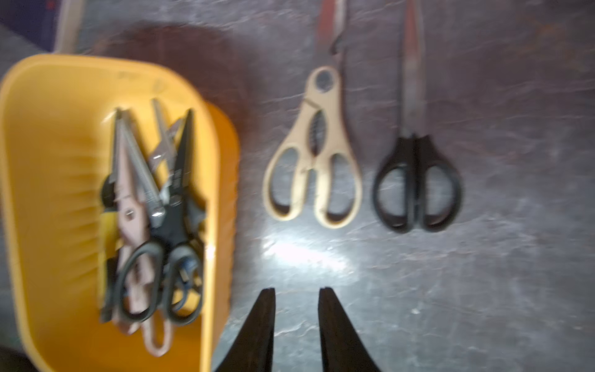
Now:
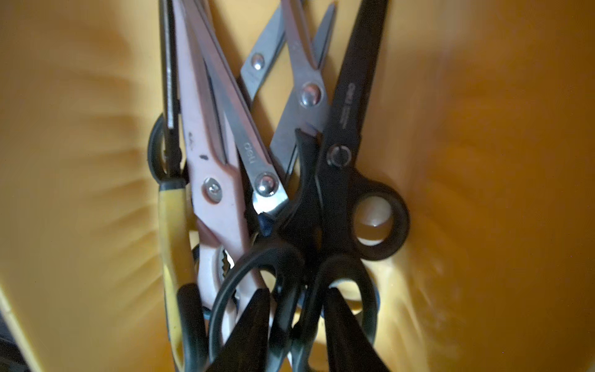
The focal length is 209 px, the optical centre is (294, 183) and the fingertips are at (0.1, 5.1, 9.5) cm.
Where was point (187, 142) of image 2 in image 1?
[119, 190]
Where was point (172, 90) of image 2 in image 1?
[112, 166]
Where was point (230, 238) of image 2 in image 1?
[135, 239]
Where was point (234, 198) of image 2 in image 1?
[139, 218]
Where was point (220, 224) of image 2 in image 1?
[131, 232]
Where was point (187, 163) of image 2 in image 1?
[118, 200]
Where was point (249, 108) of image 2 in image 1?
[152, 174]
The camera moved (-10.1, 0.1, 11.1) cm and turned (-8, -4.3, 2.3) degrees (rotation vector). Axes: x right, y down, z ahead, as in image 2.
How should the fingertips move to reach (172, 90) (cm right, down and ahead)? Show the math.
In image 1: (112, 166)
Lens distortion: small
Corrected for the turn = (112, 166) rotated by (8, 4.3, -2.3) degrees = (134, 145)
Shift in y = 145 - 90 = 55 px
Pixels from centre = 145 - 183 = -38 px
Depth = (focal length · move down - pixels from centre · move ahead) / shift = (209 · 0.1 - (-38) · 11.1) / 55 = (20.9 - (-421.8)) / 55 = 442.7 / 55 = 8.0 cm
Right of the camera ≈ -4.7 cm
Down from the camera ≈ -3.4 cm
From the fingertips = (right, down, depth) - fingertips = (-4.7, -3.4, 8.0) - (0.1, 5.1, 9.5) = (-4.8, -8.5, -1.5) cm
Between the fingers? no
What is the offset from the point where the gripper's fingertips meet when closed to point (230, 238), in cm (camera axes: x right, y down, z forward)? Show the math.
In image 1: (135, 239)
Lens distortion: small
Corrected for the turn = (135, 239) rotated by (8, 4.3, -2.3) degrees = (164, 212)
Shift in x = 164 - 230 = -66 px
Pixels from centre = 164 - 294 = -130 px
Depth = (focal length · move right - pixels from centre · move ahead) / shift = (209 · (-10.1) - (-130) · 11.1) / (-66) = (-2110.9 - (-1443)) / (-66) = -667.9 / (-66) = 10.1 cm
Right of the camera ≈ -3.1 cm
Down from the camera ≈ 2.5 cm
From the fingertips = (right, down, depth) - fingertips = (-3.1, 2.5, 10.1) - (0.1, 5.1, 9.5) = (-3.2, -2.6, 0.6) cm
Between the fingers? no
